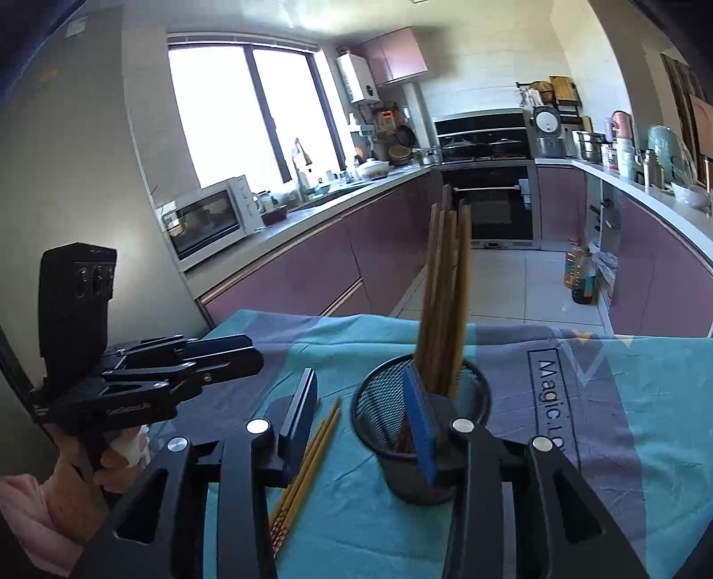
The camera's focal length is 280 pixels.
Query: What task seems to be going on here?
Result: Someone seems to be using hand-held grippers to move chopsticks into or out of a mesh holder.
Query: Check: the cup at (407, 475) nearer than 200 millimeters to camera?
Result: Yes
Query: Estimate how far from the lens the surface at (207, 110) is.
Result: Roughly 1101 millimeters
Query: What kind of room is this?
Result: It is a kitchen with a window and counters along the sides.
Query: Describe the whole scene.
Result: In the foreground, black gripper jaws reach over a cloth in teal and greyish purple, where a black mesh holder has wooden sticks standing in it and more sticks lie beside it. A hand on the left holds another black gripper device. Behind them are purple cabinets, pale counters with various kitchen items, and a bright window.
